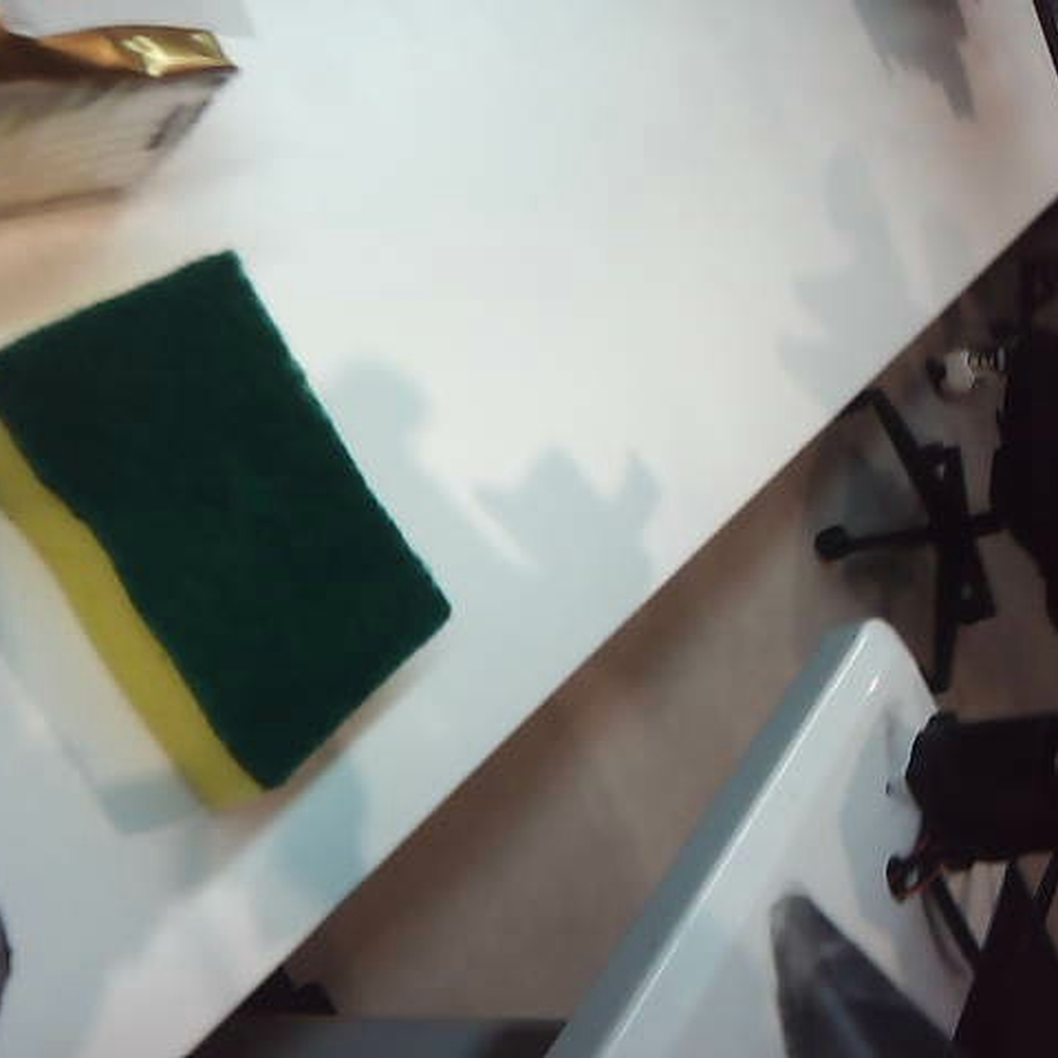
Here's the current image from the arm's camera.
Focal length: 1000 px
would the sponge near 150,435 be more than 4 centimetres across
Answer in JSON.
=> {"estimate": true}
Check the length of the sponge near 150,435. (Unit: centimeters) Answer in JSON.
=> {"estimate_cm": 10.1}
